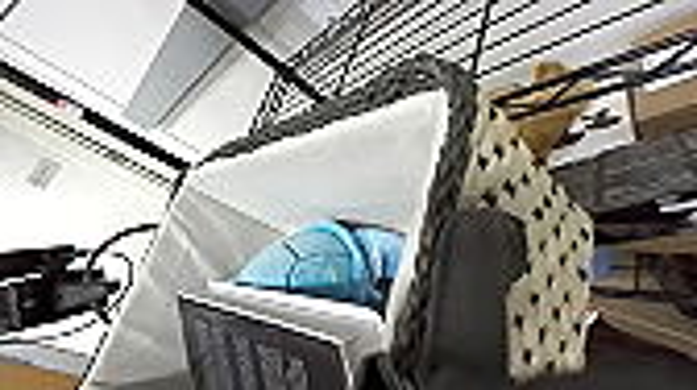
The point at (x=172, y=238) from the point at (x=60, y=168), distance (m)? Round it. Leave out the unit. 2.61
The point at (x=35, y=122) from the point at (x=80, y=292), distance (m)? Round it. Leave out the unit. 2.56
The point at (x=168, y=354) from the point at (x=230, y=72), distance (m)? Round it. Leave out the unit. 0.82
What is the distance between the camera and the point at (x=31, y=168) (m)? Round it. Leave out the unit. 2.33
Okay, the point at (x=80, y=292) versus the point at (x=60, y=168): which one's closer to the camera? point at (x=80, y=292)
